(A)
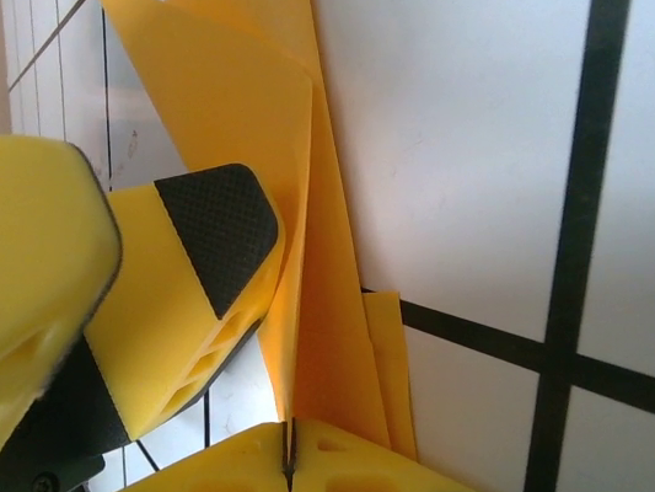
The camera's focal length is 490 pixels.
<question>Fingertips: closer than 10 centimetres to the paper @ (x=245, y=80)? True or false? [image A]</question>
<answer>true</answer>
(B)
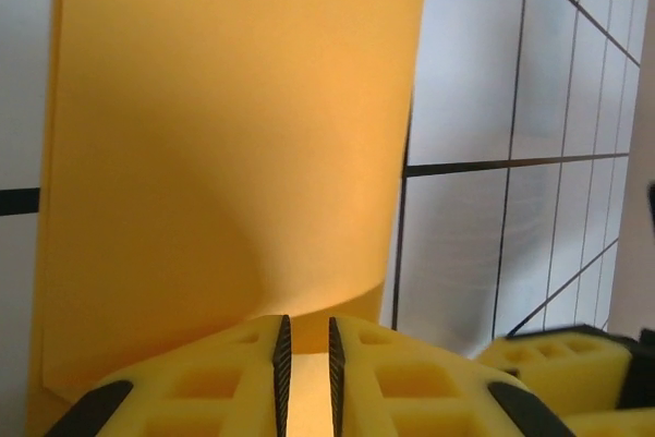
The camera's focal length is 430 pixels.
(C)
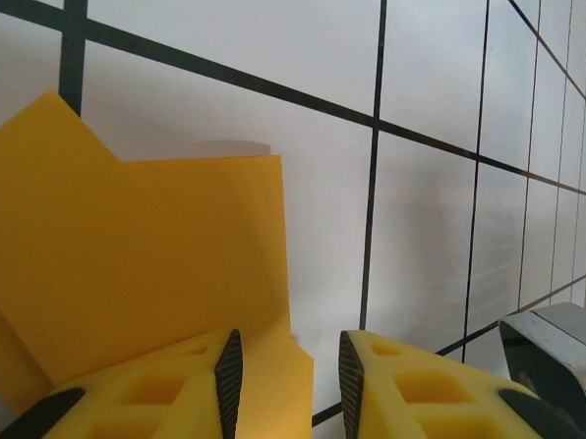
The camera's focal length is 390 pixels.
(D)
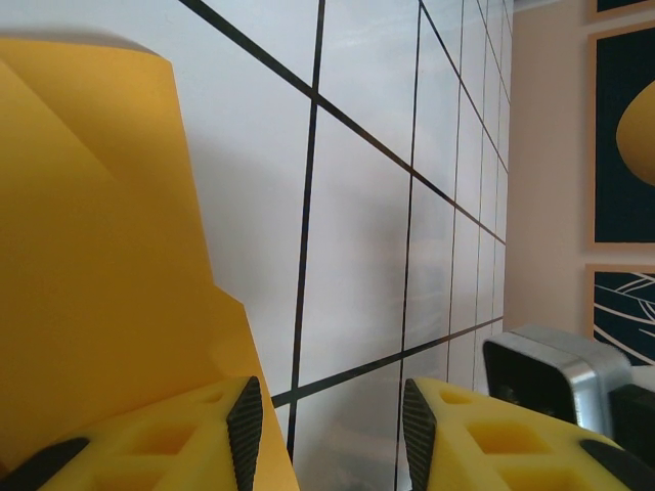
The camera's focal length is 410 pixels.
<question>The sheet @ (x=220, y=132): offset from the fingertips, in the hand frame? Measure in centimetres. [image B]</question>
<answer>left 1.9 / up 4.1 / forward 1.6</answer>
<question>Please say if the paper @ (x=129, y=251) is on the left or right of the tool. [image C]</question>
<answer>left</answer>
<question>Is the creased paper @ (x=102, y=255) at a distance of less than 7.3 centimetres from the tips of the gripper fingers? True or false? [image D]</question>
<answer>true</answer>
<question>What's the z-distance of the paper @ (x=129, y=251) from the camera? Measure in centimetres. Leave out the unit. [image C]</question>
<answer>7.7</answer>
